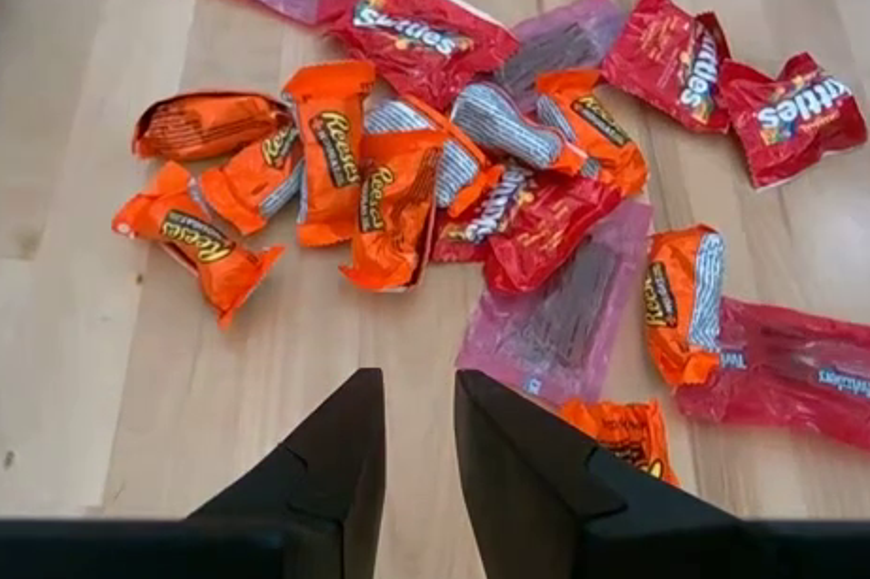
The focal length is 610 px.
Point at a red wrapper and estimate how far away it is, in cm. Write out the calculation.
Pixel: (797, 117)
Endpoints: (734, 130), (845, 87)
Size in pixels = sqrt((845 - 734)**2 + (130 - 87)**2) = 119 px
Actual size ~ 6.1 cm
Depth = focal length * actual size / size in pixels = 610 * 6.1 / 119 = 31.3 cm
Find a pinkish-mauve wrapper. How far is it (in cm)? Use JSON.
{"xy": [501, 351], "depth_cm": 26.2}
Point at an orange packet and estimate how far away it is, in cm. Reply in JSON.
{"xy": [165, 215], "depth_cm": 25.0}
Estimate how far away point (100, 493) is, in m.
0.23
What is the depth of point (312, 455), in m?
0.07
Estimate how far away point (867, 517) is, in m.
0.25
